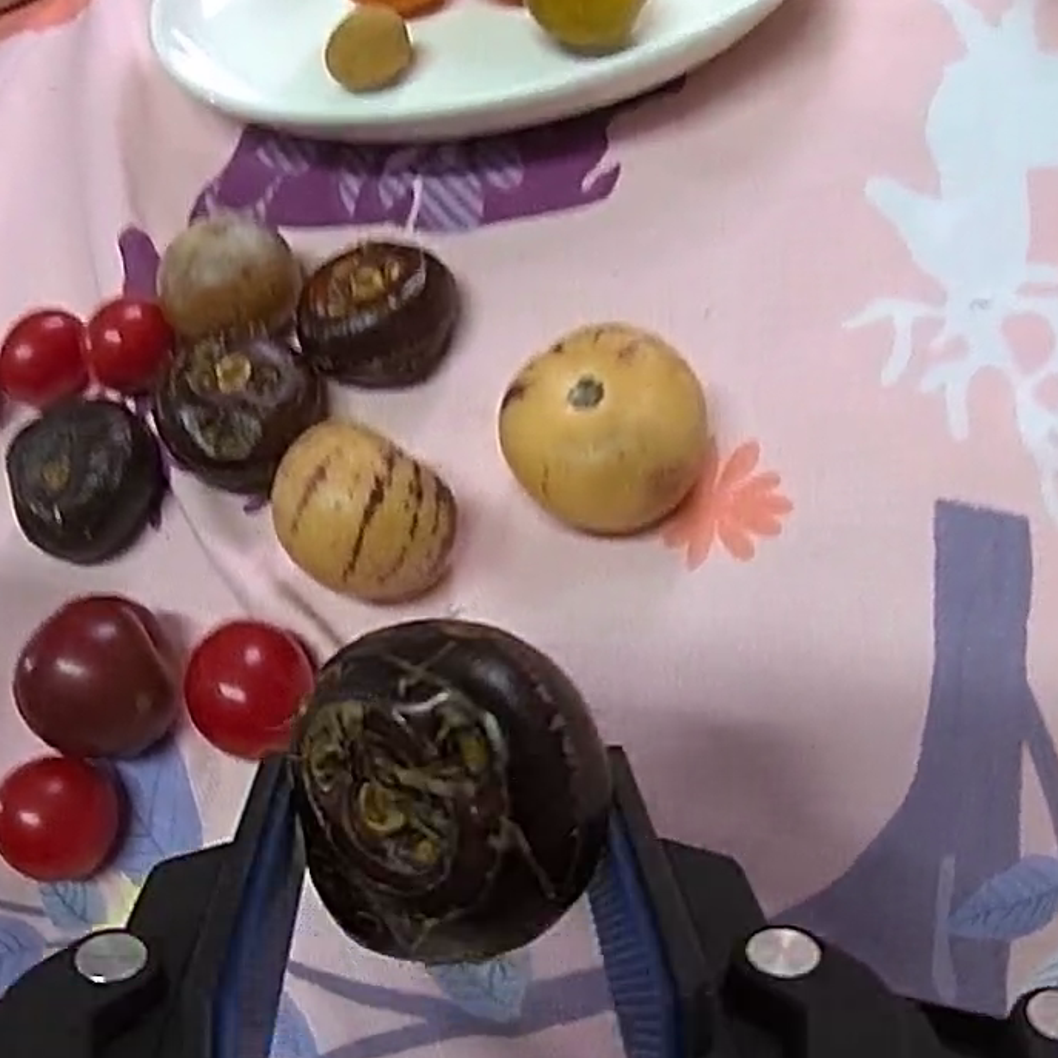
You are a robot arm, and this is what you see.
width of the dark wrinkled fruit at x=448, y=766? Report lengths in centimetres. 3.6
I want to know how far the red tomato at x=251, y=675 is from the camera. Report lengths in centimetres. 20.0
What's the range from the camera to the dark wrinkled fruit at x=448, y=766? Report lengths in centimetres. 9.9
